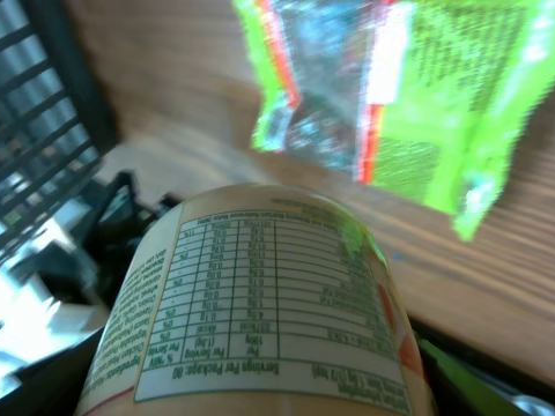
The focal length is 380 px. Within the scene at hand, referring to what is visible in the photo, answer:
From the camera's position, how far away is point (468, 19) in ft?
0.552

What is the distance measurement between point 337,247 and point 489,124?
15.2cm

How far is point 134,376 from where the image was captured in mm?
60

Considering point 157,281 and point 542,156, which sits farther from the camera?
point 542,156

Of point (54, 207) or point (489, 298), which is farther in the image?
point (54, 207)

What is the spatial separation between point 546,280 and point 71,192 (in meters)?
0.505

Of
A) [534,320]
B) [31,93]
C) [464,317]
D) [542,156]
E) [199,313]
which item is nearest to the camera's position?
[199,313]

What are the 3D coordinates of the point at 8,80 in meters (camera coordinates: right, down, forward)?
(-0.270, -0.128, 0.360)

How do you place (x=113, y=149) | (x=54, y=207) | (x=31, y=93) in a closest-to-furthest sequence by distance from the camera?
(x=31, y=93), (x=54, y=207), (x=113, y=149)

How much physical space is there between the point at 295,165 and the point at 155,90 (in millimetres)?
173

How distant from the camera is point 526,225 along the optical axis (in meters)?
0.246

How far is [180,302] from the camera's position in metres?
0.068

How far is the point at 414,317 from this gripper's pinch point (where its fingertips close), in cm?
33.5

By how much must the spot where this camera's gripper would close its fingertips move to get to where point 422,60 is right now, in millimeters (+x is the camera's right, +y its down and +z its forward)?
(75, -107, 91)

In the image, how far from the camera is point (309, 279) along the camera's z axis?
2.85 inches

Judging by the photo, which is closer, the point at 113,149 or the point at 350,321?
the point at 350,321

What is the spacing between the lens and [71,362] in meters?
0.070

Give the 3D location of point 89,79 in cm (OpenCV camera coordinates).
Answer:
(-22.3, -15.3, 43.2)

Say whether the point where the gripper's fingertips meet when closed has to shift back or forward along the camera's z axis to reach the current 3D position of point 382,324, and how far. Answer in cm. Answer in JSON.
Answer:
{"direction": "back", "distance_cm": 2.1}

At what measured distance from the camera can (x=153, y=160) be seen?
0.494m

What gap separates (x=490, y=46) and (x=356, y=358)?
0.165 meters

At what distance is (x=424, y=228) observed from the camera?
29.8 centimetres

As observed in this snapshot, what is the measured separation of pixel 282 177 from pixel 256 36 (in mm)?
141

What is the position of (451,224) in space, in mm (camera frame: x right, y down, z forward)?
(127, 12, 280)

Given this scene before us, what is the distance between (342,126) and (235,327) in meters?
0.197

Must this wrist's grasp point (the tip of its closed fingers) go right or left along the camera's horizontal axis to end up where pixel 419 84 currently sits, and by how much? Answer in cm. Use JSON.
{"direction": "right", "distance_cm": 7.7}

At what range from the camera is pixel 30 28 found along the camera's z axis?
0.362 metres
